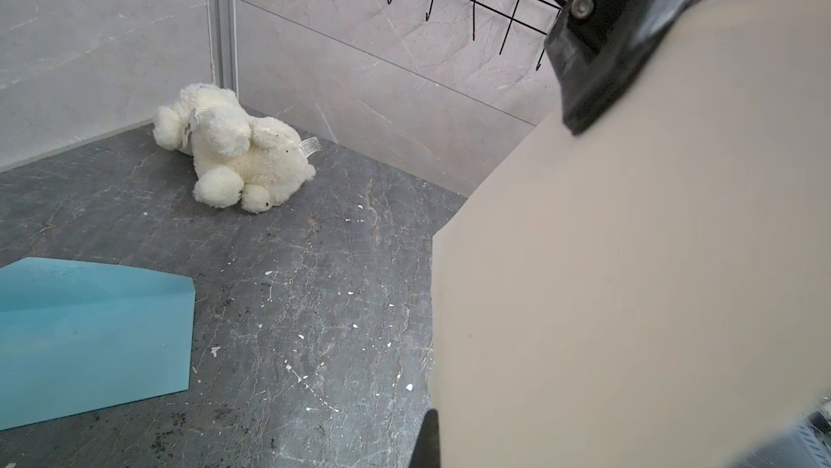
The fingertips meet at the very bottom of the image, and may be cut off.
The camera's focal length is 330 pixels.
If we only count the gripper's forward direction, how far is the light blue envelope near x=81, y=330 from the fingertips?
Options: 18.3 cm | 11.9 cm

18.3 cm

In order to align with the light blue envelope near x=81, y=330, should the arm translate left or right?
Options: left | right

left

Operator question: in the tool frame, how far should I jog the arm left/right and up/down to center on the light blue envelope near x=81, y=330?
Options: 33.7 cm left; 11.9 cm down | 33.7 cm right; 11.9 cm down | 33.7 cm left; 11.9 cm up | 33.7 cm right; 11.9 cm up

33.7 cm left; 11.9 cm down

